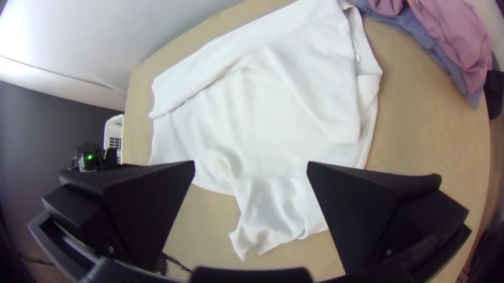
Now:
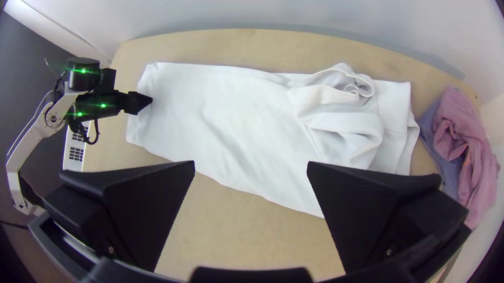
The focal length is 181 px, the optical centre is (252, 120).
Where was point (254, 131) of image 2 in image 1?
[234, 70]
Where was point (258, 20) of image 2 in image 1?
[222, 9]
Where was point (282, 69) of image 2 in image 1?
[243, 28]
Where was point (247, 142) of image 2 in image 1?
[232, 79]
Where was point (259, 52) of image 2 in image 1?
[227, 26]
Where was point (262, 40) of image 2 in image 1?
[227, 18]
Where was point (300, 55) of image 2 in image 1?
[253, 14]
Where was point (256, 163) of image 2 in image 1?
[242, 90]
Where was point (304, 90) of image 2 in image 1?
[257, 30]
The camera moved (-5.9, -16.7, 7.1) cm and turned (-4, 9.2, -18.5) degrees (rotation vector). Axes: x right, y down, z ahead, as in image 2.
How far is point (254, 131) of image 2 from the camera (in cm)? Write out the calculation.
In image 1: (234, 70)
Lens distortion: small
With the camera's turn undone = (234, 70) rotated by (4, -9.2, 18.5) degrees = (224, 47)
Parallax in y = 47 - 131 = -84 px
Pixels from centre = 47 - 120 = -73 px
Depth = (focal length × move down - pixels from centre × move ahead) / parallax = (181 × (-16.7) - (-73) × 7.1) / (-84) = (-3022.7 - (-518.3)) / (-84) = -2504.4 / (-84) = 29.8 cm
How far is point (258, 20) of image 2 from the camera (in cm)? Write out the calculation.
In image 1: (222, 9)
Lens distortion: too large to triangulate
Depth by eye ≈ 36.9 cm
